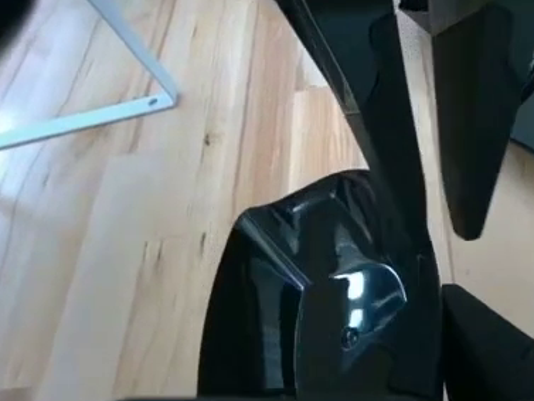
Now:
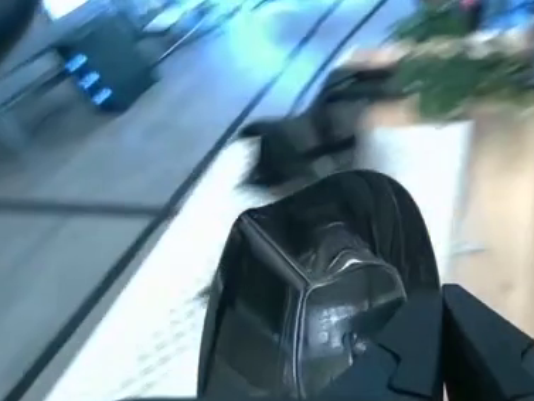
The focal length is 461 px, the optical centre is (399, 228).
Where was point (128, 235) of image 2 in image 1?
out of view
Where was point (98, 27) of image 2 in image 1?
out of view
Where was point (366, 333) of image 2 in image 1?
moved
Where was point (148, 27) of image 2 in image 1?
out of view
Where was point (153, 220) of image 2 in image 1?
out of view
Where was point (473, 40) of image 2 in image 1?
out of view
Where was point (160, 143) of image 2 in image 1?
out of view
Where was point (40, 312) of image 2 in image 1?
out of view
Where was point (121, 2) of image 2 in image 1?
out of view
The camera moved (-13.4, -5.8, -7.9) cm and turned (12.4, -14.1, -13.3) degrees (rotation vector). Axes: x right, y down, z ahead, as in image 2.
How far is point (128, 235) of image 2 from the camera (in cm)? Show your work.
In image 1: out of view, so can't triangulate
Depth ~ 206.1 cm
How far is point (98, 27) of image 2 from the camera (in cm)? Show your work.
In image 1: out of view, so can't triangulate
Depth ~ 298.4 cm
